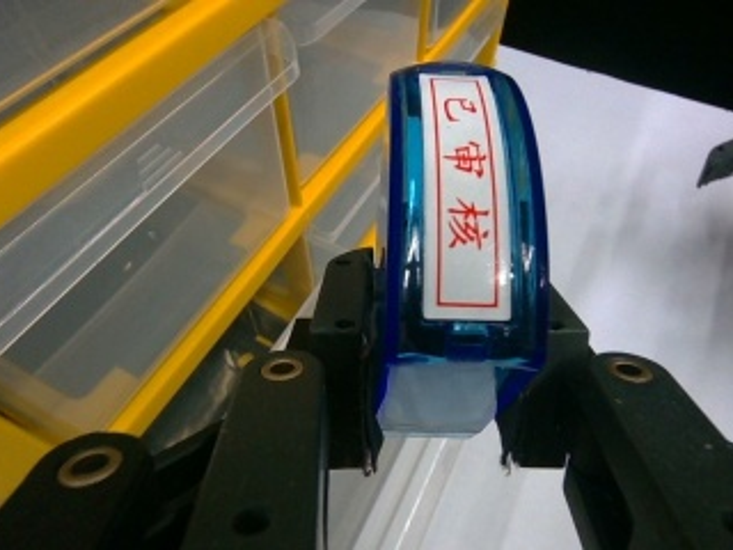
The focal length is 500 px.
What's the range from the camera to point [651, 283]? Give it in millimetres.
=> 335mm, roughly.
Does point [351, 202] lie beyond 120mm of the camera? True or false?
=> true
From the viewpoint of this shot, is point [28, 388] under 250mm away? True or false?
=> true
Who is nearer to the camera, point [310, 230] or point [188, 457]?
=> It's point [188, 457].
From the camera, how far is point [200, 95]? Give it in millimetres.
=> I'd say 126mm.
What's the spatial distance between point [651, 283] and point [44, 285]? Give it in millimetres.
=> Close to 351mm.
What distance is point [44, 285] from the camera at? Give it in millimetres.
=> Close to 101mm.
